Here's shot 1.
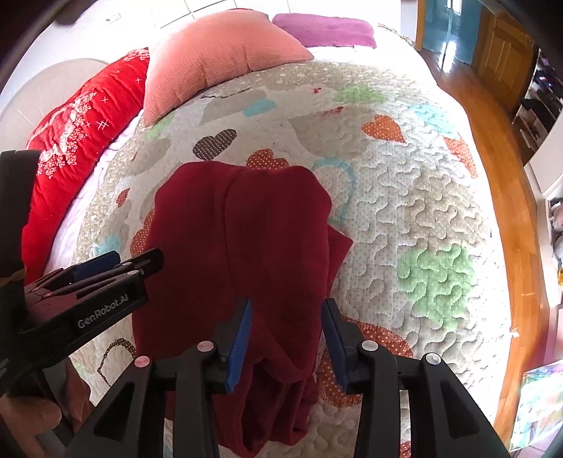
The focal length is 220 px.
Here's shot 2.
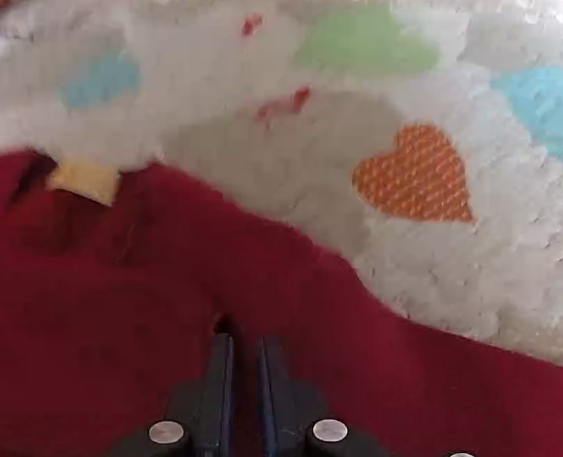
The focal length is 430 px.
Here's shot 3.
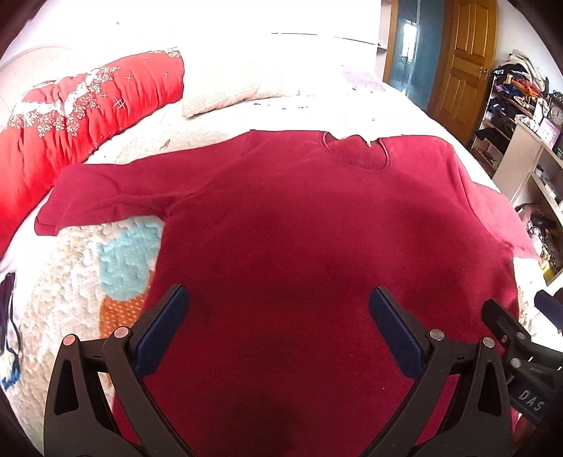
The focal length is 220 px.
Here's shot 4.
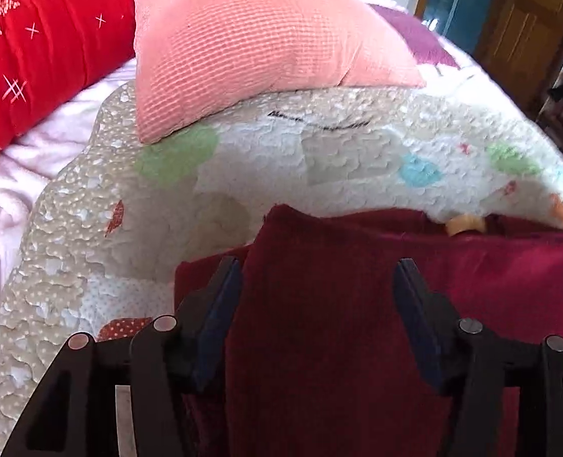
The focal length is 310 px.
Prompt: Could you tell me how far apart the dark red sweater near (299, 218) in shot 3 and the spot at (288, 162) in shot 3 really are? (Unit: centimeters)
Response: 9.4 centimeters

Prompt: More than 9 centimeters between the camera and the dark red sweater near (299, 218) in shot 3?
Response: yes

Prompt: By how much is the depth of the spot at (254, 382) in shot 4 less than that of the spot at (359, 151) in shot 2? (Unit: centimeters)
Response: 6.2 centimeters

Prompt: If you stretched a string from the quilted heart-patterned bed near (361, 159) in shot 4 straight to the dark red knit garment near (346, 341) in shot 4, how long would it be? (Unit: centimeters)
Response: 19.9 centimeters

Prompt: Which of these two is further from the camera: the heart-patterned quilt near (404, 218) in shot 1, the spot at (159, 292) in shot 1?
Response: the heart-patterned quilt near (404, 218) in shot 1

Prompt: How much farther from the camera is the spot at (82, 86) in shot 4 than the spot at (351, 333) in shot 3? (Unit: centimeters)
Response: 23.2 centimeters

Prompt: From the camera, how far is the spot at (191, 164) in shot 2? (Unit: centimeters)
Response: 21.4 centimeters

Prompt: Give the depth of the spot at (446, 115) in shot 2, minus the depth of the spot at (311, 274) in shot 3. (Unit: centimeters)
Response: 5.8 centimeters

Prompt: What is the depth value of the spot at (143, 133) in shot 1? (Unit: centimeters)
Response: 39.0 centimeters

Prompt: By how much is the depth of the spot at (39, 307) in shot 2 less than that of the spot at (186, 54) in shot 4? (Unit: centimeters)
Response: 8.2 centimeters

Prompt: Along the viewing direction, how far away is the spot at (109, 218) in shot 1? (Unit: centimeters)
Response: 32.0 centimeters

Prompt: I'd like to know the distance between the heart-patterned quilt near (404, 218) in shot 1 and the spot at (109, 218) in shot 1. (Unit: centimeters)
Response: 48.3 centimeters

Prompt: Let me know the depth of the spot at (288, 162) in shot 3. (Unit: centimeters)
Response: 24.1 centimeters

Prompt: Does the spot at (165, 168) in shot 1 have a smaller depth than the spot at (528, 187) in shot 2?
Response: no

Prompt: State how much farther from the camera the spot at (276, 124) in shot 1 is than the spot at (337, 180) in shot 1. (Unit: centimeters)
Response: 5.1 centimeters

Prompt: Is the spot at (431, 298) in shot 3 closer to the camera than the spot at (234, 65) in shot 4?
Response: yes

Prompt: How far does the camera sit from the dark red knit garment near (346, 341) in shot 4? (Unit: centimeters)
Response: 15.7 centimeters

